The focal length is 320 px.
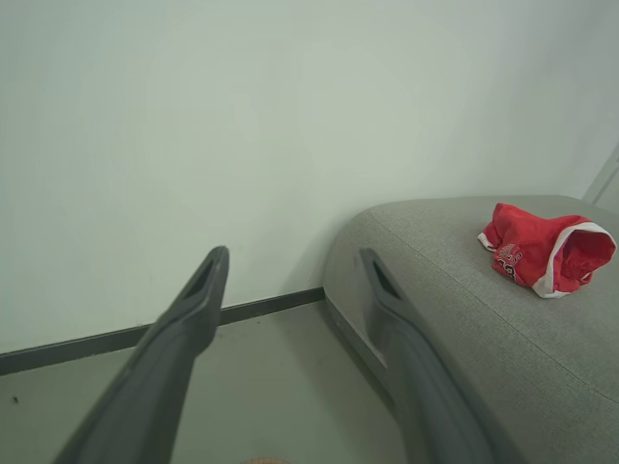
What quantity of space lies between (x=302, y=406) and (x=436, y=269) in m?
0.373

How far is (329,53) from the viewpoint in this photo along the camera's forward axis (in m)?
0.516

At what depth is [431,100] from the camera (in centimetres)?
68.4

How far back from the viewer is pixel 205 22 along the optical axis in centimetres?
40.6

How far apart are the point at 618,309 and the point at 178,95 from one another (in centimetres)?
72.9

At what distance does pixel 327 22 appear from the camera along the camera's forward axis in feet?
1.597

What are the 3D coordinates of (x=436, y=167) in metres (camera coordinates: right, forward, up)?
(0.321, 0.809, 0.162)

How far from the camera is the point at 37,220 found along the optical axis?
0.416 meters

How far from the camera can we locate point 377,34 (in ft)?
1.775

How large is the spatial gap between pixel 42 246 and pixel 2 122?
18.3 centimetres

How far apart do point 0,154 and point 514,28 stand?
953 millimetres

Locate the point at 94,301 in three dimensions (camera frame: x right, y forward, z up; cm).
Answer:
(-38.5, 52.7, -12.5)

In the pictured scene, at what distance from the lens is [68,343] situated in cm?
53.7

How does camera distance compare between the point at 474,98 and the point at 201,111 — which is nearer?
the point at 201,111

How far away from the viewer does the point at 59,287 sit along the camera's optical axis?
1.578 feet

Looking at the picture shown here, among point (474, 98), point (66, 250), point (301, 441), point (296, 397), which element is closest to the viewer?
point (66, 250)

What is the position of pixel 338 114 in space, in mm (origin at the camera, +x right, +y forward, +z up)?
(54, 586, 216)

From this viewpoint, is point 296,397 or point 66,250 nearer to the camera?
point 66,250

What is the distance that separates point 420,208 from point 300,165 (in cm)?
27.5

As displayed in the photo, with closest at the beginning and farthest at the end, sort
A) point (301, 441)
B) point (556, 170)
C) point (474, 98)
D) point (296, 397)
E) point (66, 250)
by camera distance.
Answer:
1. point (66, 250)
2. point (301, 441)
3. point (296, 397)
4. point (474, 98)
5. point (556, 170)

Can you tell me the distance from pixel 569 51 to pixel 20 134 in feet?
3.905

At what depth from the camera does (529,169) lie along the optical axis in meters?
1.077

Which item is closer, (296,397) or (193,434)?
(193,434)
